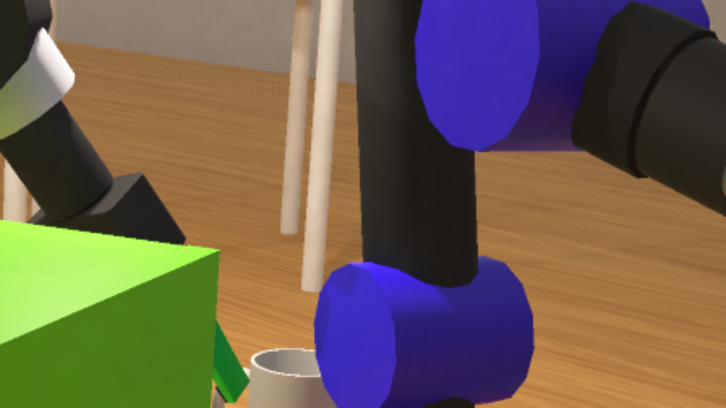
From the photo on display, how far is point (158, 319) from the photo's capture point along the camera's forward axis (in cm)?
60.2

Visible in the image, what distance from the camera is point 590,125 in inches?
26.24

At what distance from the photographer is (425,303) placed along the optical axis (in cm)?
88.5

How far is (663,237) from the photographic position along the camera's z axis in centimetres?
242.6

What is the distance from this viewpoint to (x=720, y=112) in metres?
0.625
